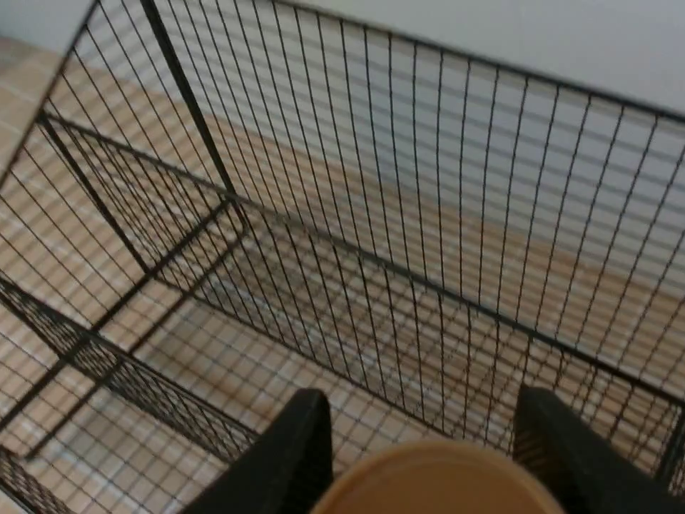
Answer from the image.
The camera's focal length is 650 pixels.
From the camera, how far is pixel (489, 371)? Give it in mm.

437

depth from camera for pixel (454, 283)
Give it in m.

0.496

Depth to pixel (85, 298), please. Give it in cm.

53.0

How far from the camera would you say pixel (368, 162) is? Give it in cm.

57.8

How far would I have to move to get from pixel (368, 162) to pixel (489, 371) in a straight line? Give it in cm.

22.9

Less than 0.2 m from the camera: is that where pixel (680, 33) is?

No

